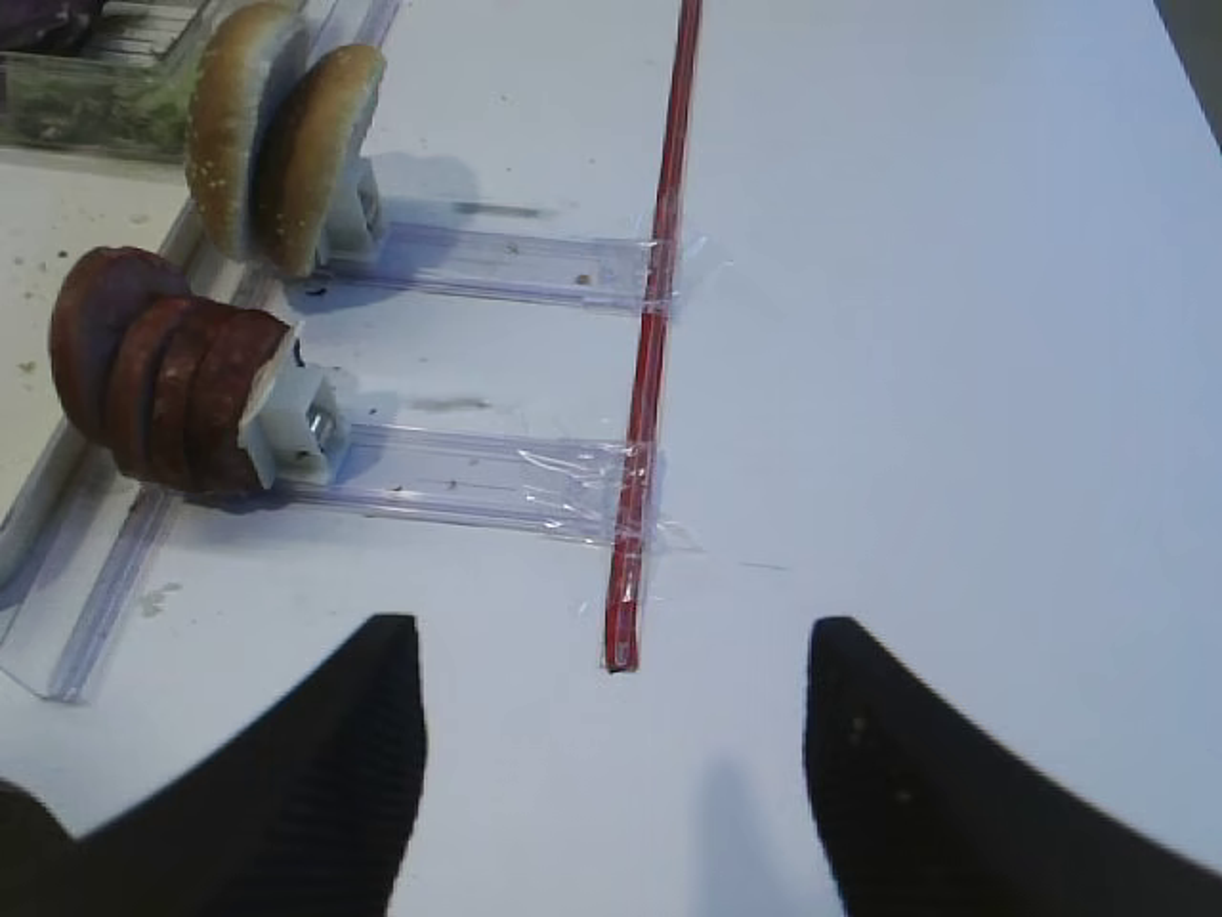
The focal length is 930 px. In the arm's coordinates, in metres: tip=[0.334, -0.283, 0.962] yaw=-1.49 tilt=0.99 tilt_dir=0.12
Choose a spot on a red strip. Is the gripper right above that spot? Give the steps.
Red strip: pixel (625, 583)
Where the gripper would land: (638, 902)
Gap right in the image ≈ -0.003 m
Gap up in the image ≈ 0.097 m
Image right, in the arm's axes = (cos(yaw), sin(yaw)) = (cos(-1.49), sin(-1.49)) = (0.081, -0.997)
Image up, in the arm's axes = (-sin(yaw), cos(yaw)) = (0.997, 0.081)
Move = gap right × image right + gap up × image up = -0.003 × (0.081, -0.997) + 0.097 × (0.997, 0.081) = (0.096, 0.011) m
Target = tip + move = (0.334, -0.283) + (0.096, 0.011) = (0.430, -0.272) m
Distance to move = √(0.096² + 0.011²) = 0.097 m
Lined up (within 0.02 m)? 0.097 ≥ 0.02, so no
